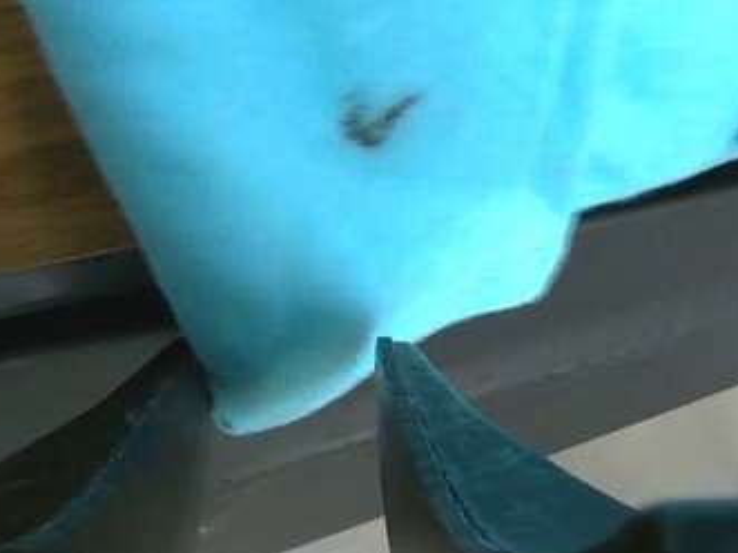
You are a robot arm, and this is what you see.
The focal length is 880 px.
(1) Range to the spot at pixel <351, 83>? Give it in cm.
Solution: Its depth is about 11.5 cm.
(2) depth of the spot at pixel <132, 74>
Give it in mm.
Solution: Roughly 95 mm from the viewpoint.
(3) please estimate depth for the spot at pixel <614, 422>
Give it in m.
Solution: About 0.309 m from the camera.
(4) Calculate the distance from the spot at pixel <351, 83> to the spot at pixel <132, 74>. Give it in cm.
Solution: Roughly 3.1 cm in a straight line.
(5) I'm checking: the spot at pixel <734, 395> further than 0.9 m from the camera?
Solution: No
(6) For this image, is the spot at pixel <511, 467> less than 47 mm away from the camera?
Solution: No
